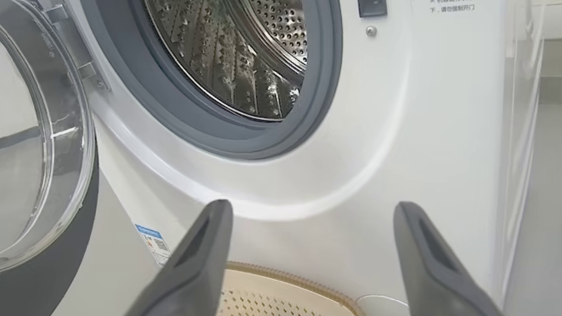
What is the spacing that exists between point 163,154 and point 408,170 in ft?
1.193

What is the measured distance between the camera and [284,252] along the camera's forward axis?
53.6cm

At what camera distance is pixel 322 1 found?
340 mm

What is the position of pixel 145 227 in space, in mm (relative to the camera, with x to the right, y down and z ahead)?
(-238, 121, 724)

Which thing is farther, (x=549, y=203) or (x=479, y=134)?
(x=549, y=203)

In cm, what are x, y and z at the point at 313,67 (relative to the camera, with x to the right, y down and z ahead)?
(2.9, -8.1, 37.2)

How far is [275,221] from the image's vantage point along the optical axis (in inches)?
19.98

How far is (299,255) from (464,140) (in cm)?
27.4

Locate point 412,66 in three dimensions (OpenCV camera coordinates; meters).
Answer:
(0.100, -0.070, 0.313)

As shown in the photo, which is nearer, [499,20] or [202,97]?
[499,20]

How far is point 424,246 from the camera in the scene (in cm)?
8.6

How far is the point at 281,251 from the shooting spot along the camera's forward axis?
21.17 inches

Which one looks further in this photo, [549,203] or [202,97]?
[549,203]

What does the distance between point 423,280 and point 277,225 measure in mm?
434

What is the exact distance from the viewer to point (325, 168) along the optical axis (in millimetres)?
442

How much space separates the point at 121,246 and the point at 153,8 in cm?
56.9

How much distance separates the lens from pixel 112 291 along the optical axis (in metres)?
0.823

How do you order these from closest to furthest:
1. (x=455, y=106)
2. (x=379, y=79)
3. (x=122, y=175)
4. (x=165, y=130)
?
1. (x=455, y=106)
2. (x=379, y=79)
3. (x=165, y=130)
4. (x=122, y=175)

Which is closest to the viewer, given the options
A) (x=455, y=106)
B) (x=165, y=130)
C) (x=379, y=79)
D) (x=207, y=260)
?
(x=207, y=260)

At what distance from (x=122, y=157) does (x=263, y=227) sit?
0.817 ft

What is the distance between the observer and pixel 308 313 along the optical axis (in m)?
0.545

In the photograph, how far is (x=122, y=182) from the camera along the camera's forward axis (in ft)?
2.202

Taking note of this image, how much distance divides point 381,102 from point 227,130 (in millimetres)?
229
